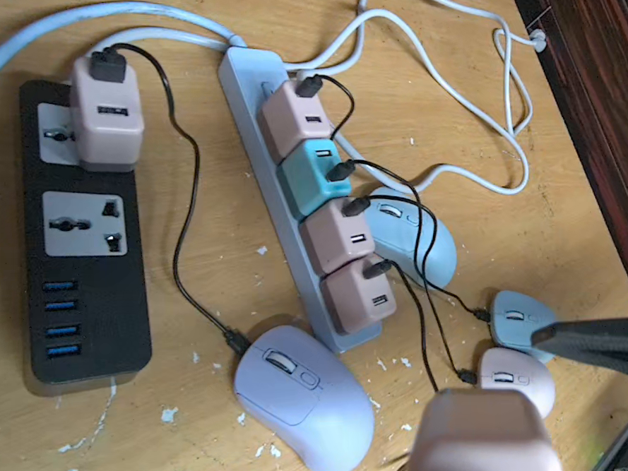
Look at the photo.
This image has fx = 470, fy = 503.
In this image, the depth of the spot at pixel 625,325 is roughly 124mm.
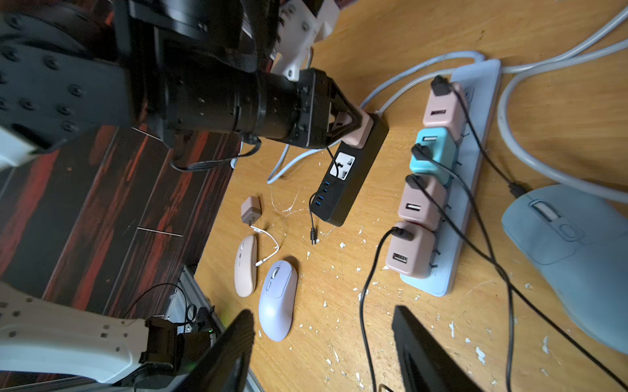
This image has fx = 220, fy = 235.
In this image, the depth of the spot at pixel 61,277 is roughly 507mm.
